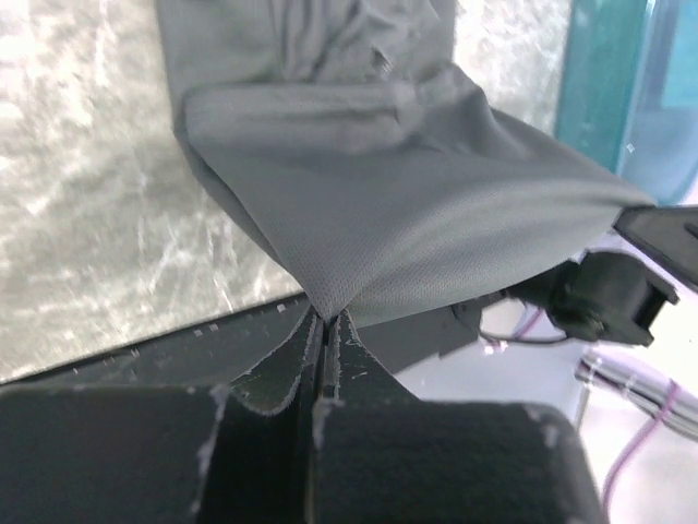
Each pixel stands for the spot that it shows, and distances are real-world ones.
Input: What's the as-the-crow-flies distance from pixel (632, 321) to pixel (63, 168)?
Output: 44 centimeters.
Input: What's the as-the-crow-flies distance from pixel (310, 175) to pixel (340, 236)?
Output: 7 centimeters.
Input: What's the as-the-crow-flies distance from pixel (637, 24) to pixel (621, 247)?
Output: 20 centimeters.
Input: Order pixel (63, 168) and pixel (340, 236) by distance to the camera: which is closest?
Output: Pixel (340, 236).
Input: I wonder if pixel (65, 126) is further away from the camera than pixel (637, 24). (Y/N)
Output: N.
